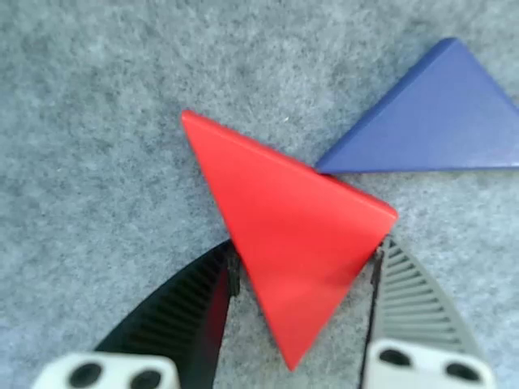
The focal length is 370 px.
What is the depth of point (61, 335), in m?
0.137
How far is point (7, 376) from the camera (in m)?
0.146
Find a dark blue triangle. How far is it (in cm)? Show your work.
Position in the image: (431, 121)
Endpoints: (414, 65), (417, 171)
Size in the image = sqrt((417 - 414)^2 + (171 - 65)^2) = 106 px
Actual size ≈ 2.8 cm
Depth = focal length * actual size / size in the image = 370 * 2.8 / 106 = 9.8 cm
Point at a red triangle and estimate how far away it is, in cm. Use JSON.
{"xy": [285, 219], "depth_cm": 10.9}
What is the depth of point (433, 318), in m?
0.085
